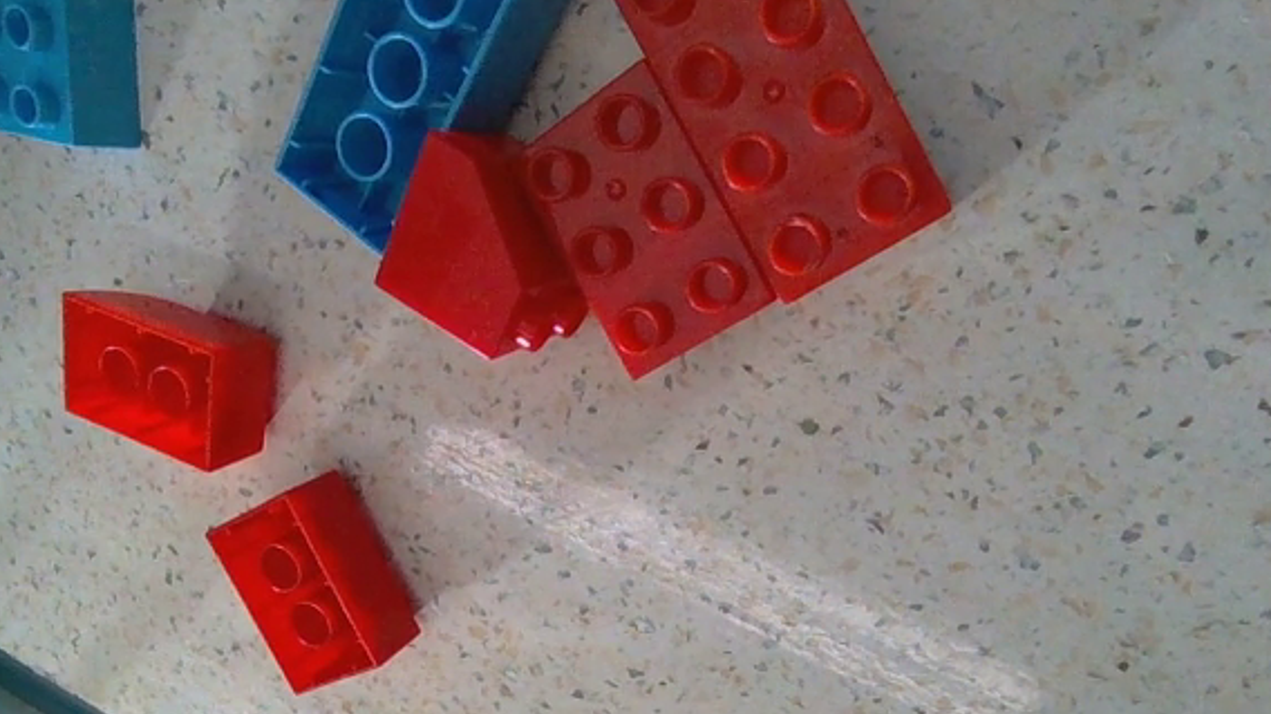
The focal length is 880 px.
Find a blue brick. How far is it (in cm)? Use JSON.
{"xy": [439, 32], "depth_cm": 16.4}
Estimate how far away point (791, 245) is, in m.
0.15
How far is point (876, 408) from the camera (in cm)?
17.3
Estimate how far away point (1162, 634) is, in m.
0.17
